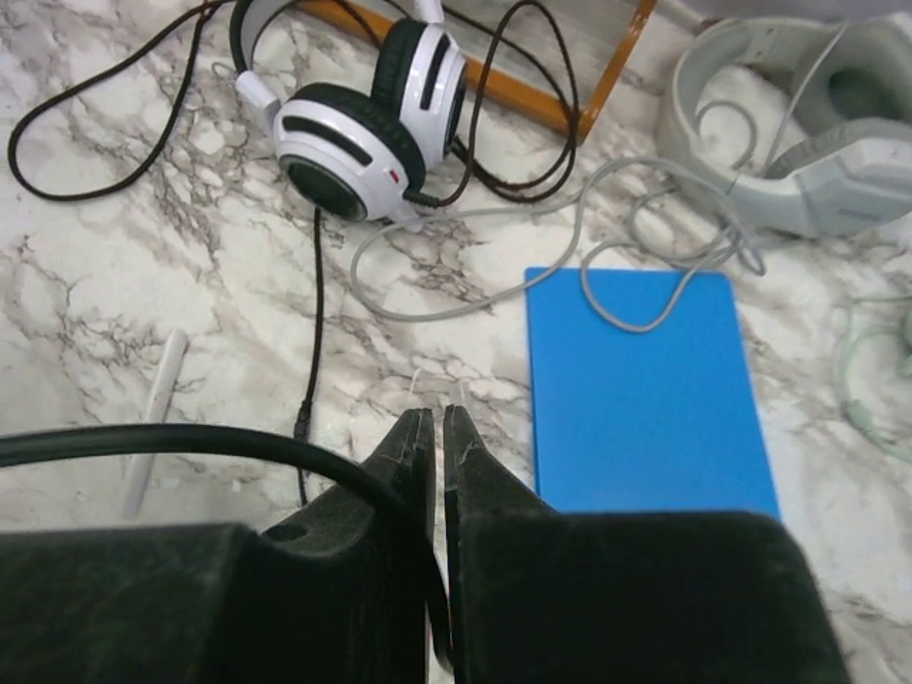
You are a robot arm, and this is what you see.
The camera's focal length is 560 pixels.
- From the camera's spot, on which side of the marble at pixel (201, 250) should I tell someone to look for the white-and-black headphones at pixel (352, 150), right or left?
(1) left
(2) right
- 2
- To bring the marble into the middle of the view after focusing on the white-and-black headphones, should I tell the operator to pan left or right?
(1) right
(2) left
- 2
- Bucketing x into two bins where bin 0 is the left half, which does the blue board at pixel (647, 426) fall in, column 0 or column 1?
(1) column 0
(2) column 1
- 2
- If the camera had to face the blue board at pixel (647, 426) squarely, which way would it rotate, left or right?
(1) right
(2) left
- 1
